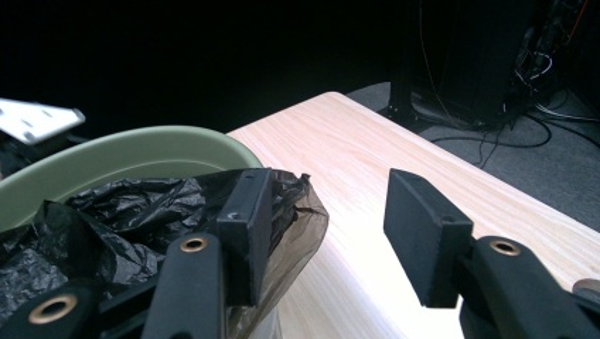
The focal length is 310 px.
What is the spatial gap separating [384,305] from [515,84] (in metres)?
1.627

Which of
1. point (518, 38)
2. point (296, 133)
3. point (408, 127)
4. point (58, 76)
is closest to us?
point (296, 133)

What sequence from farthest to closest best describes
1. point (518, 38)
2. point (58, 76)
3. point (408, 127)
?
1. point (408, 127)
2. point (518, 38)
3. point (58, 76)

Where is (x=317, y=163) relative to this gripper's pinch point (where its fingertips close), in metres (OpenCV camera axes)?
(0.021, -0.017, 0.395)

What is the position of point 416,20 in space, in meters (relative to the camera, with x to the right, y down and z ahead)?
(0.535, -0.682, 1.397)

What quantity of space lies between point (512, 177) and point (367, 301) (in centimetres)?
133.8

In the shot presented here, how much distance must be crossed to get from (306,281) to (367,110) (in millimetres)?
380

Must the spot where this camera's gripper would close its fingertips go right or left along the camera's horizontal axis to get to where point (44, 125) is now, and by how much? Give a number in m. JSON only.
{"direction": "left", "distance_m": 0.278}

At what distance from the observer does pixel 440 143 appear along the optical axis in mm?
1574

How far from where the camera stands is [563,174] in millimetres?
1317

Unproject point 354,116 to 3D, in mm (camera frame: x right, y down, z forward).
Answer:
(108, -104, 603)

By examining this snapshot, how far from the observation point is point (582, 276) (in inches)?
12.49

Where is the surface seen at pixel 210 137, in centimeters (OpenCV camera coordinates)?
(-7.0, -2.5, 23.9)

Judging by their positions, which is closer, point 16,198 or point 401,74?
point 16,198

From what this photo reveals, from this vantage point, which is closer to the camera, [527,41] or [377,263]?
[377,263]

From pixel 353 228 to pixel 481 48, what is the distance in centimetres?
135.9

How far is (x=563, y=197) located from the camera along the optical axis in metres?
1.226

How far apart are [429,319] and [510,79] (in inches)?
59.39

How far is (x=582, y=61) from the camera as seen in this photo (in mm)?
1597

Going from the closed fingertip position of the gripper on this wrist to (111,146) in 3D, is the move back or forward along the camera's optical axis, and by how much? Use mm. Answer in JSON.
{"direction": "forward", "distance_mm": 140}

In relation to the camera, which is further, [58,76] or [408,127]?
[408,127]

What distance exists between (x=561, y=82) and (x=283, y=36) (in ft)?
5.131

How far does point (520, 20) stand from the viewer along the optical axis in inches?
48.35

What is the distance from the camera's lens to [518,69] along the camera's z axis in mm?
1467

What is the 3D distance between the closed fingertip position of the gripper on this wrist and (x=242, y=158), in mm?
116

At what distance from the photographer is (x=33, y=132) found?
31.0 centimetres

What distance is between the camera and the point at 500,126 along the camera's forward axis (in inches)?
61.83
